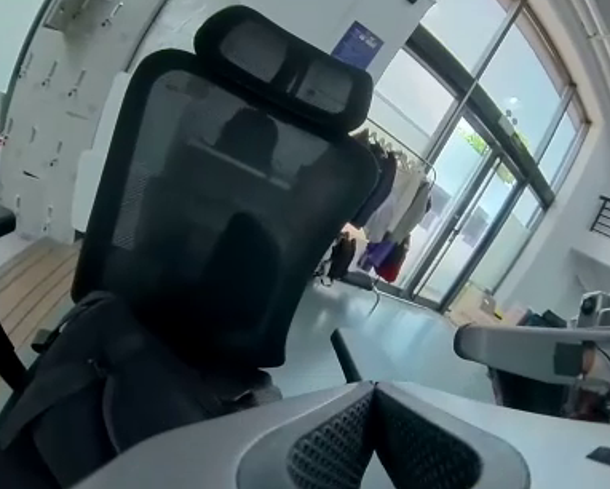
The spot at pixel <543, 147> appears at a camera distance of 240 cm.
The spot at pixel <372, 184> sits 51 cm from the camera.
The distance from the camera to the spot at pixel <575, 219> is 261 cm.
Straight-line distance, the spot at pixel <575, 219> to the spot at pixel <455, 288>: 283 cm.
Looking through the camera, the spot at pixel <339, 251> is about 219 cm away.
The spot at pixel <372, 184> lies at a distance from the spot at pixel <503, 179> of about 336 cm.
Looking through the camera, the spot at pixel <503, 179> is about 256 cm away.
